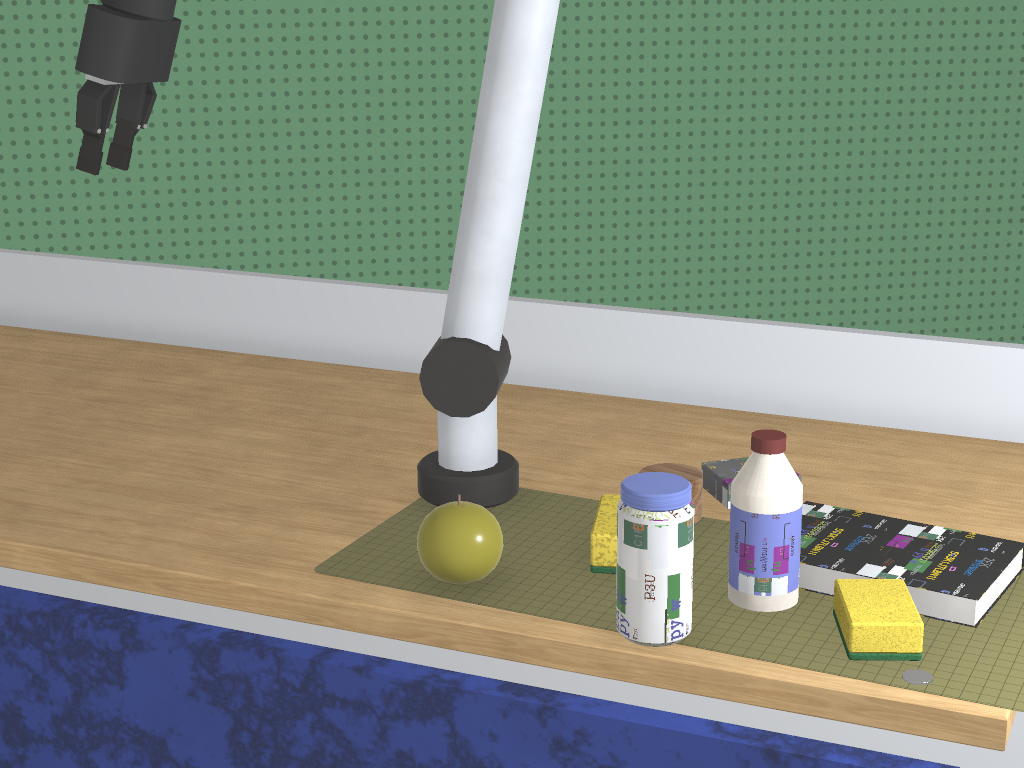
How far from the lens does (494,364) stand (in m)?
1.656

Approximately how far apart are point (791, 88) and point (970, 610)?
2.709 m

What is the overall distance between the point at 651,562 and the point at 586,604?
13.0 centimetres

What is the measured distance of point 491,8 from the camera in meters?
3.801

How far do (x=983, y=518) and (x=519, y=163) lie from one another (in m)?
0.580

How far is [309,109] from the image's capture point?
3802mm

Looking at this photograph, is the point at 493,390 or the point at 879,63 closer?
the point at 493,390

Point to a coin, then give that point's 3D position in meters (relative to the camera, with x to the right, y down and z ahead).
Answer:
(917, 677), at (0.323, 0.234, 1.332)

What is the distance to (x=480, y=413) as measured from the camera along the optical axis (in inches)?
66.66

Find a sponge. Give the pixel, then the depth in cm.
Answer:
[877,620], 136.1 cm

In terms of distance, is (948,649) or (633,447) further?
(633,447)

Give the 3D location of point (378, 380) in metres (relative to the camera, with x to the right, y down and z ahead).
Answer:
(-0.171, -0.004, 2.144)

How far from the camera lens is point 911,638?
135.8 cm

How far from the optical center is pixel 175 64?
372.7 centimetres

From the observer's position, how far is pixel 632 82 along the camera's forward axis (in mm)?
3901

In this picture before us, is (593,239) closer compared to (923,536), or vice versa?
(923,536)

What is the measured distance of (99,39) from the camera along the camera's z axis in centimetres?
160.8

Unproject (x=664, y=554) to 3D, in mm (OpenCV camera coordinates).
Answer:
(124, 139, 1364)

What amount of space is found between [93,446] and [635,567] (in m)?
0.790
